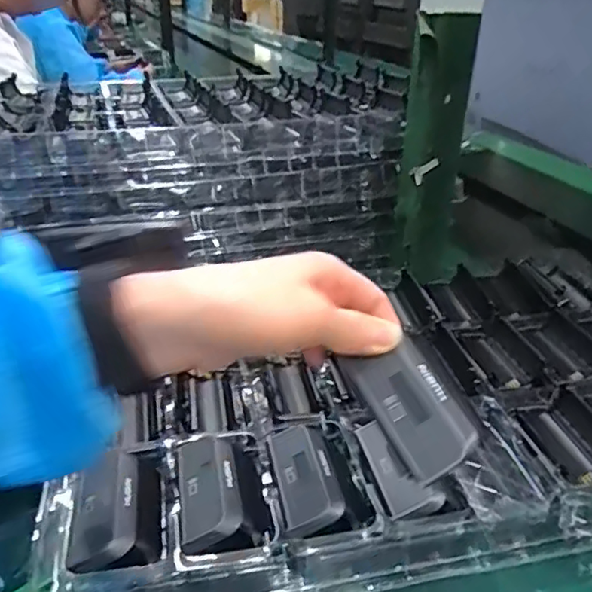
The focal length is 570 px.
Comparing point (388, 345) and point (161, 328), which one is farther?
point (388, 345)

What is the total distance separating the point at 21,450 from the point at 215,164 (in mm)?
339

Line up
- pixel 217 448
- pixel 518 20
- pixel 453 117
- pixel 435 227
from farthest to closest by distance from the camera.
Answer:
pixel 518 20, pixel 435 227, pixel 453 117, pixel 217 448

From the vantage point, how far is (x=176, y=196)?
556 millimetres

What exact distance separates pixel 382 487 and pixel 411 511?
0.03 m

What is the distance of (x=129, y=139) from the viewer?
1.679ft

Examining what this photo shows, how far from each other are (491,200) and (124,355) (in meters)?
0.83

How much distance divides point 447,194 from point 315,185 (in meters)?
0.14

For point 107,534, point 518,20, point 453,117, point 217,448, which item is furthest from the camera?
point 518,20

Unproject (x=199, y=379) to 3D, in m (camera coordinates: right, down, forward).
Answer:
(-0.077, 0.067, 0.455)

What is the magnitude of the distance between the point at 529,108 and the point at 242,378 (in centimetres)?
76.3

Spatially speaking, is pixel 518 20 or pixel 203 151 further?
pixel 518 20

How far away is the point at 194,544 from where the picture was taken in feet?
1.02

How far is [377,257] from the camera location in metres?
0.65

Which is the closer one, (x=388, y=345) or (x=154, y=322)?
(x=154, y=322)

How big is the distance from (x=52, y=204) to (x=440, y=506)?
16.69 inches

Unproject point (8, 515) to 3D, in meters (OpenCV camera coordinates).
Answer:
(-0.452, 0.346, 0.902)

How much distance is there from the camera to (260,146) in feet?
1.83

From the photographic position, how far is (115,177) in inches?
20.39

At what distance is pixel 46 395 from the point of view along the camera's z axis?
0.800ft

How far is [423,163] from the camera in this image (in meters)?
0.55

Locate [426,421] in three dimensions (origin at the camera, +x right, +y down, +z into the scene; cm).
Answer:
(6.2, 5.9, 27.0)

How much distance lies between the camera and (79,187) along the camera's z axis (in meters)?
0.52
